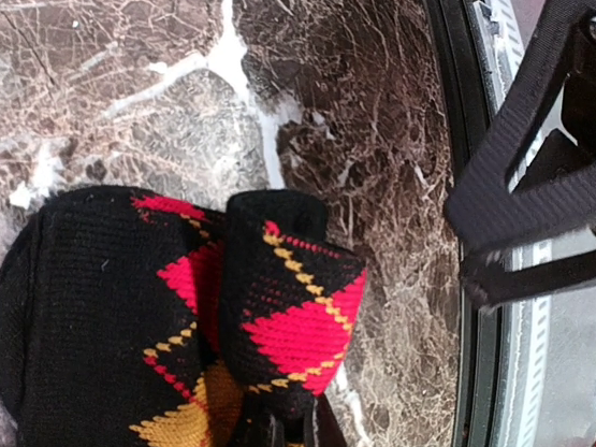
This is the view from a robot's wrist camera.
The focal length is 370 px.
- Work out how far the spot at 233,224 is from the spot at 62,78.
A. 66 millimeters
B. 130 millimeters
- A
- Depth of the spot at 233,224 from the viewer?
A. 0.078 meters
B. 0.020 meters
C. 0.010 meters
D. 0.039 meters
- A
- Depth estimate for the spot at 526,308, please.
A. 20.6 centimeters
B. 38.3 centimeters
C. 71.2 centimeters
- A
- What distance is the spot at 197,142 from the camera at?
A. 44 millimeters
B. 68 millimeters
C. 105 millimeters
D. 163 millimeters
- C
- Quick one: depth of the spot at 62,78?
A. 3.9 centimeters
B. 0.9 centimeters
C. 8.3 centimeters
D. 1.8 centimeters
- C
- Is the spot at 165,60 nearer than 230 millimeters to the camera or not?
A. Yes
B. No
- A
